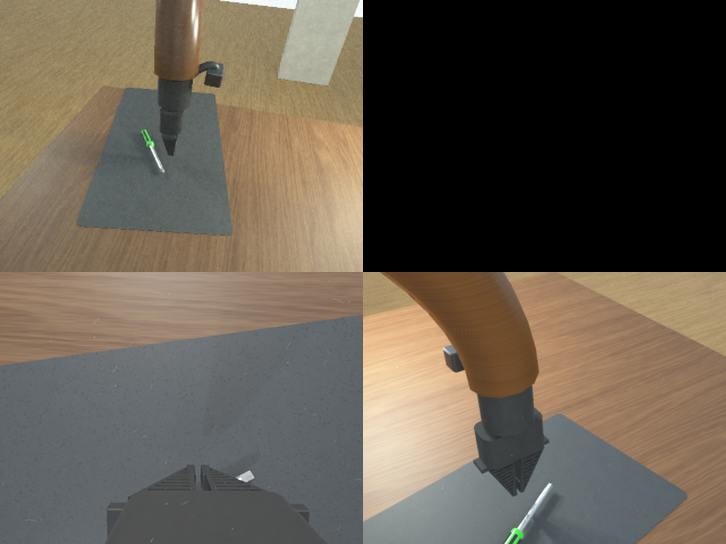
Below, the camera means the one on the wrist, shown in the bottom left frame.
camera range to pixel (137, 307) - 17.6cm
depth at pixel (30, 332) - 17.9cm
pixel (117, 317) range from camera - 17.7cm
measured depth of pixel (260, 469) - 18.4cm
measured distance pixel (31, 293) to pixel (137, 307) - 9.1cm
